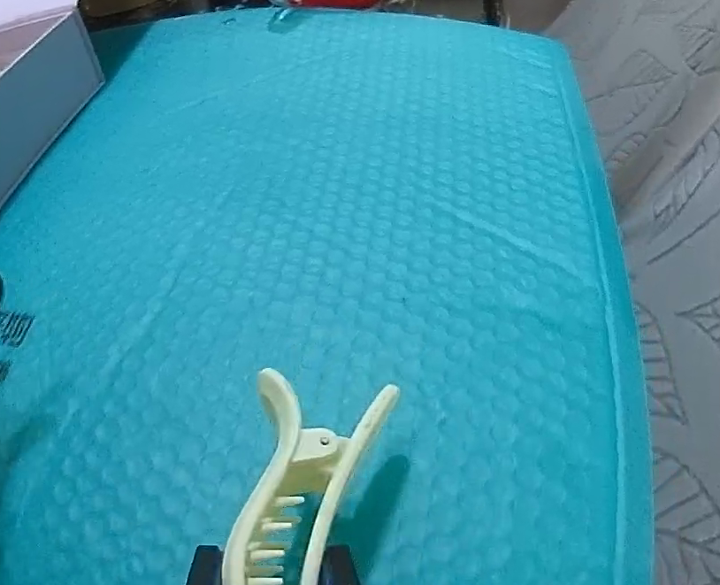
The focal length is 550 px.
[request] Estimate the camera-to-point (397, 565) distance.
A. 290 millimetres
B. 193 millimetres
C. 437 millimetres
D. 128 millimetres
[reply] D
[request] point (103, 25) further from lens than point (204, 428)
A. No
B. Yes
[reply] B
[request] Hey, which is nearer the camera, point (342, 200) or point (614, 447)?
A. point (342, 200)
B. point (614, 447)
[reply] B
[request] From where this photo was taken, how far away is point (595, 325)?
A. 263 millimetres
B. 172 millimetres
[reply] B
